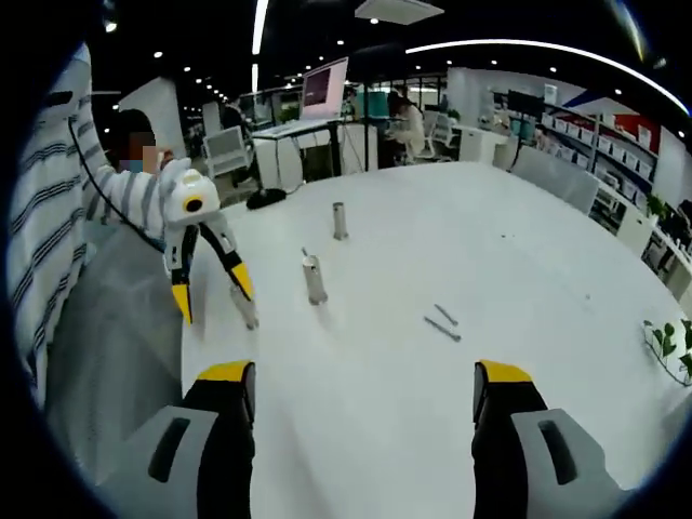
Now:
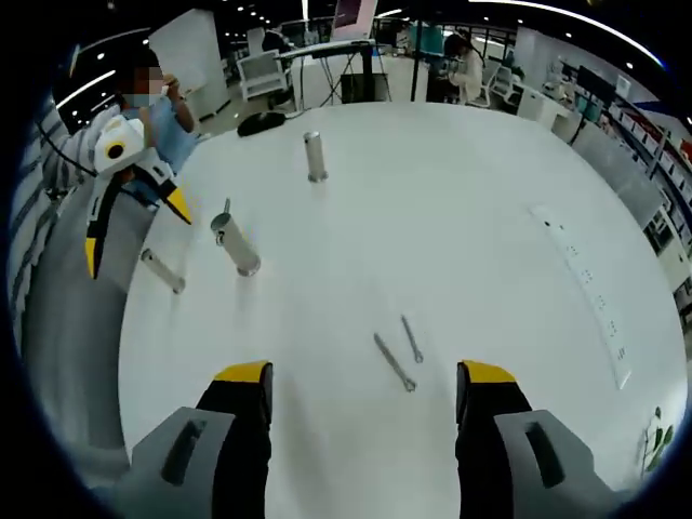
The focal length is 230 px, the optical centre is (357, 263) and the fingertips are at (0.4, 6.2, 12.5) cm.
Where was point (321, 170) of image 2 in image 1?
[344, 230]
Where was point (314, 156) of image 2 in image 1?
[339, 220]
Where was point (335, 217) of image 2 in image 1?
[366, 261]
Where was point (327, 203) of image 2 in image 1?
[356, 255]
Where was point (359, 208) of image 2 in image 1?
[379, 253]
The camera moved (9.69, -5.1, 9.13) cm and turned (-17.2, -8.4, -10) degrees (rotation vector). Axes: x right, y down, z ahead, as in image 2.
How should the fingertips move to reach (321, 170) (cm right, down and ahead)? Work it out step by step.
In image 1: (344, 230)
Lens distortion: small
With the camera's turn undone = (344, 230) rotated by (17.2, 8.4, 10) degrees = (391, 155)
Disparity in x = 391 - 321 = 70 px
Pixels from centre = 391 - 357 = 34 px
Depth = (focal length * move right - pixels from centre * move ahead) / disparity = (230 * 9.69 - 34 * 9.13) / 70 = (2228.7 - 310.42) / 70 = 1918.28 / 70 = 27.4 cm
Right of the camera ~ -4.5 cm
Down from the camera ~ -11.9 cm
From the fingertips = (right, down, depth) - fingertips = (-4.5, -11.9, 27.4) - (0.4, 6.2, 12.5) = (-4.9, -18.1, 14.9) cm
Would the fingertips close on that exact spot? no
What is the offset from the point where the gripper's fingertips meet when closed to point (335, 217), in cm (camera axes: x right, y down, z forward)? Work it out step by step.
In image 1: (366, 261)
Lens distortion: small
With the camera's turn undone = (366, 261) rotated by (17.2, 8.4, 10) degrees = (408, 194)
Disparity in x = 408 - 335 = 73 px
Pixels from centre = 408 - 357 = 51 px
Depth = (focal length * move right - pixels from centre * move ahead) / disparity = (230 * 9.69 - 51 * 9.13) / 73 = (2228.7 - 465.63) / 73 = 1763.07 / 73 = 24.2 cm
Right of the camera = (x - centre x) * depth / focal length = (335 - 357) * 24.2 / 230 = -2.3 cm
Down from the camera = (y - centre y) * depth / focal length = (217 - 263) * 24.2 / 230 = -4.8 cm
From the fingertips = (right, down, depth) - fingertips = (-2.3, -4.8, 24.2) - (0.4, 6.2, 12.5) = (-2.7, -11.0, 11.7) cm
Would the fingertips close on that exact spot? no
